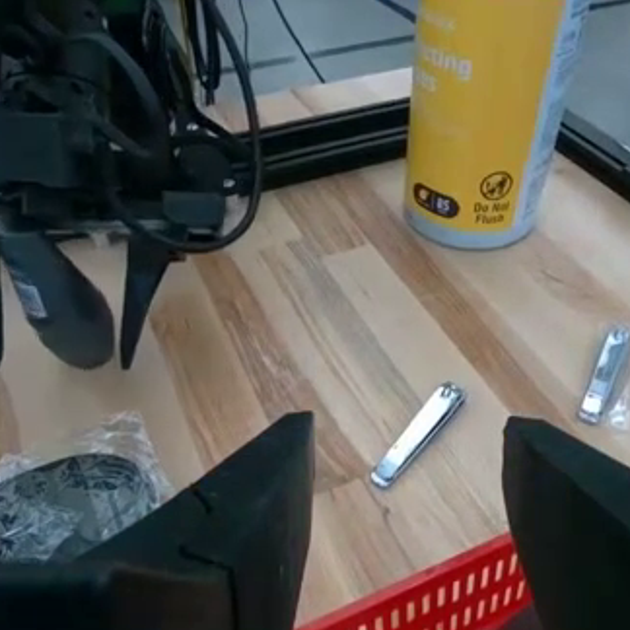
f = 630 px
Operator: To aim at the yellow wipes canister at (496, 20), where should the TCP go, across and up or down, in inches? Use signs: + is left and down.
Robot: [-3.0, -3.7]
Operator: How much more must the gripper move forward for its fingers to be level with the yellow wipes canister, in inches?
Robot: 12.4
